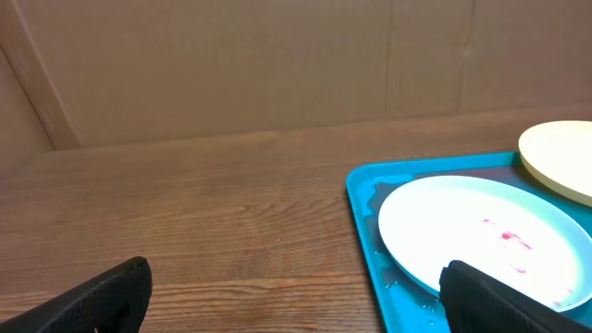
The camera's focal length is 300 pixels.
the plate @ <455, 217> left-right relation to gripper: right
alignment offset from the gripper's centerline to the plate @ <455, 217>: 0.177 m right, then 0.126 m down
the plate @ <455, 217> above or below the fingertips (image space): above
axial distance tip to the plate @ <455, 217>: 0.205 m
